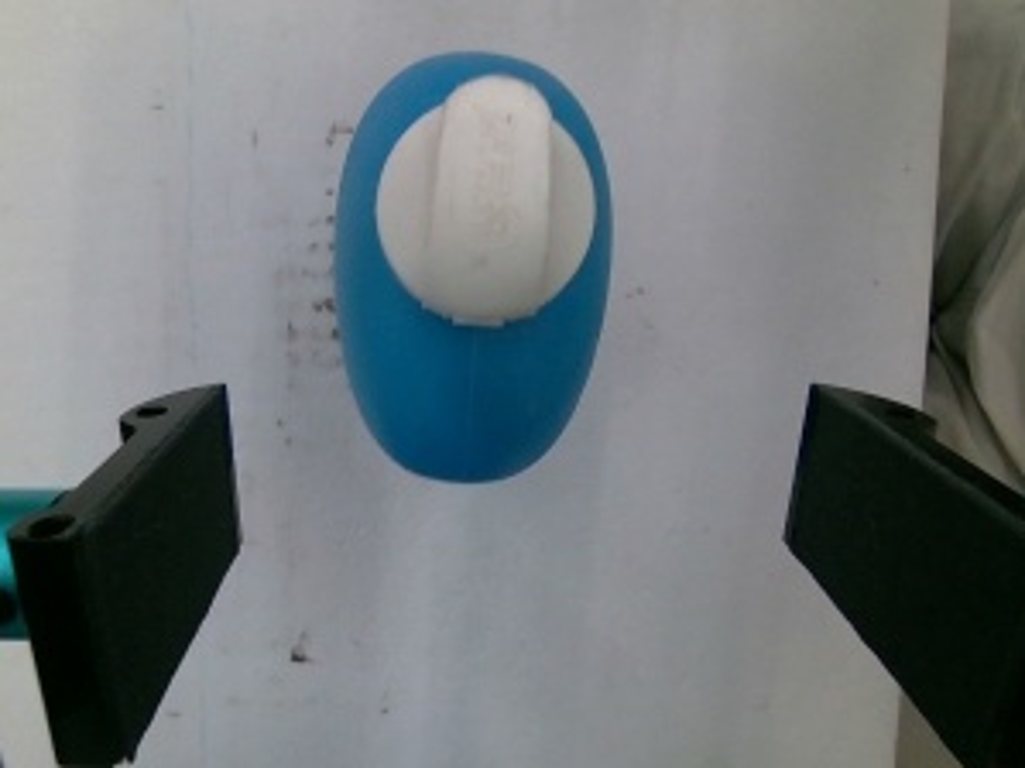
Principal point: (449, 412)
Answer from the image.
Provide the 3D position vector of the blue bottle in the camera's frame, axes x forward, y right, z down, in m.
(0.106, 0.003, -0.021)
